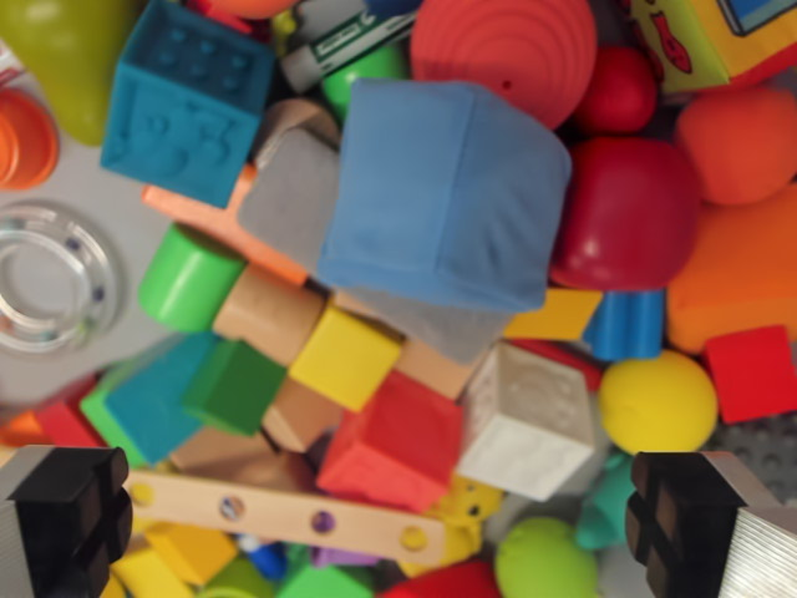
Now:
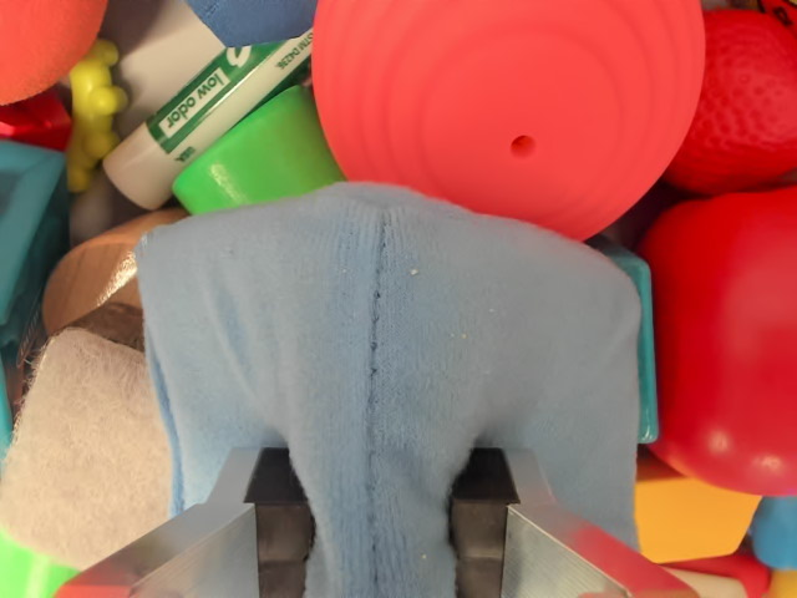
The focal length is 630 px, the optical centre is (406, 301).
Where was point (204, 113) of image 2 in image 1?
[343, 46]
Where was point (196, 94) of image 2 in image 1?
[340, 34]
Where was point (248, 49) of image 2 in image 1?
[373, 15]
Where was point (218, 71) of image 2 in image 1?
[355, 24]
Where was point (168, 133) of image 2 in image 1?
[321, 53]
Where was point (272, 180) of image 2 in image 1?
hidden
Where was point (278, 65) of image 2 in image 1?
[386, 28]
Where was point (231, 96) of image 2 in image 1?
[359, 39]
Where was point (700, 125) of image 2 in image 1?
[592, 99]
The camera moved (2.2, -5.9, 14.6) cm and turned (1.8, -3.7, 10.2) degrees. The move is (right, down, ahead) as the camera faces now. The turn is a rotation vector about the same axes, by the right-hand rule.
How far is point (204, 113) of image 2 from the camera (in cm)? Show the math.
In image 1: (343, 46)
Lens distortion: small
Corrected for the turn = (343, 46) rotated by (-1.8, 3.7, -10.2) degrees = (343, 81)
Shift in x = 343 - 204 = 139 px
Pixels from centre = 343 - 406 = -63 px
Depth = (focal length * move right - pixels from centre * move ahead) / shift = (630 * 2.2 - (-63) * 14.6) / 139 = (1386 - (-919.8)) / 139 = 2305.8 / 139 = 16.6 cm
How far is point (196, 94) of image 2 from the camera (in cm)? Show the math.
In image 1: (340, 34)
Lens distortion: small
Corrected for the turn = (340, 34) rotated by (-1.8, 3.7, -10.2) degrees = (338, 71)
Shift in x = 338 - 196 = 142 px
Pixels from centre = 338 - 406 = -68 px
Depth = (focal length * move right - pixels from centre * move ahead) / shift = (630 * 2.2 - (-68) * 14.6) / 142 = (1386 - (-992.8)) / 142 = 2378.8 / 142 = 16.8 cm
